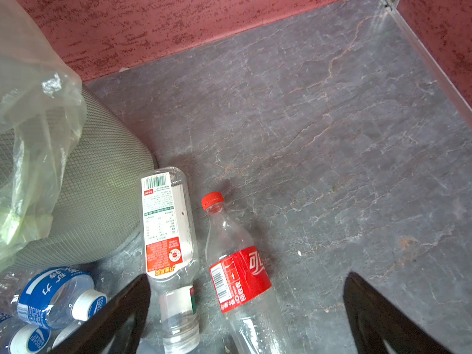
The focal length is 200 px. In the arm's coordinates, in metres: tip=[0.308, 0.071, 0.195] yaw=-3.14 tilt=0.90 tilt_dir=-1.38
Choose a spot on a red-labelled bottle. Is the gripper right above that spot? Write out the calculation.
Red-labelled bottle: at (240, 276)
Going straight down, the gripper lands at: (274, 272)
Gap right in the image ≈ -0.031 m
Gap up in the image ≈ -0.001 m
Image right, in the arm's axes = (cos(yaw), sin(yaw)) = (cos(-3.14), sin(-3.14)) = (-1.000, -0.002)
Image up, in the arm's axes = (-sin(yaw), cos(yaw)) = (0.002, -1.000)
Move = gap right × image right + gap up × image up = -0.031 × (-1.000, -0.002) + (-0.001) × (0.002, -1.000) = (0.031, 0.001) m
New position = tip + move = (0.308, 0.071) + (0.031, 0.001) = (0.339, 0.072) m
Length of the move = √(0.031² + 0.001²) = 0.031 m
Lined up (within 0.02 m)? 0.031 ≥ 0.02, so no
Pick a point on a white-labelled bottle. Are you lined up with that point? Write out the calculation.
White-labelled bottle: at (165, 226)
Going straight down, the gripper lands at: (274, 272)
Gap right in the image ≈ -0.124 m
Gap up in the image ≈ 0.049 m
Image right, in the arm's axes = (cos(yaw), sin(yaw)) = (cos(-3.14), sin(-3.14)) = (-1.000, -0.002)
Image up, in the arm's axes = (-sin(yaw), cos(yaw)) = (0.002, -1.000)
Move = gap right × image right + gap up × image up = -0.124 × (-1.000, -0.002) + 0.049 × (0.002, -1.000) = (0.124, -0.049) m
New position = tip + move = (0.308, 0.071) + (0.124, -0.049) = (0.432, 0.022) m
Length of the move = √(0.124² + (-0.049)²) = 0.133 m
Lined up (within 0.02 m)? 0.133 ≥ 0.02, so no
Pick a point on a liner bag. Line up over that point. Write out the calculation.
Liner bag: at (25, 122)
Going straight down, the gripper lands at: (274, 272)
Gap right in the image ≈ -0.153 m
Gap up in the image ≈ 0.096 m
Image right, in the arm's axes = (cos(yaw), sin(yaw)) = (cos(-3.14), sin(-3.14)) = (-1.000, -0.002)
Image up, in the arm's axes = (-sin(yaw), cos(yaw)) = (0.002, -1.000)
Move = gap right × image right + gap up × image up = -0.153 × (-1.000, -0.002) + 0.096 × (0.002, -1.000) = (0.153, -0.096) m
New position = tip + move = (0.308, 0.071) + (0.153, -0.096) = (0.461, -0.025) m
Length of the move = √(0.153² + (-0.096)²) = 0.181 m
Lined up already (within 0.02 m)? 0.181 ≥ 0.02, so no
